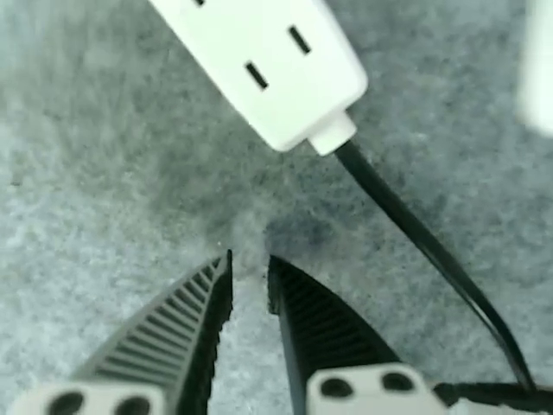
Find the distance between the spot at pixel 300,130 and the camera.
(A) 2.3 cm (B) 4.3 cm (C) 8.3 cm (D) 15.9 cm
C
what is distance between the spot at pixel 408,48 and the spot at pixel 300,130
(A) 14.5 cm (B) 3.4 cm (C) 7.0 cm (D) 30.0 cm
B
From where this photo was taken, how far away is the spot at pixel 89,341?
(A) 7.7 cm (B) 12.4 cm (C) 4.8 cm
B
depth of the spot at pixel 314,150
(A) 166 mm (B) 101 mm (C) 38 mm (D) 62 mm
B
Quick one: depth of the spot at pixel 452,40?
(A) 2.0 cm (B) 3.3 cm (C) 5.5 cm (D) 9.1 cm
D
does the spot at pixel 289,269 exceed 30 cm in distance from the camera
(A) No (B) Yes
A
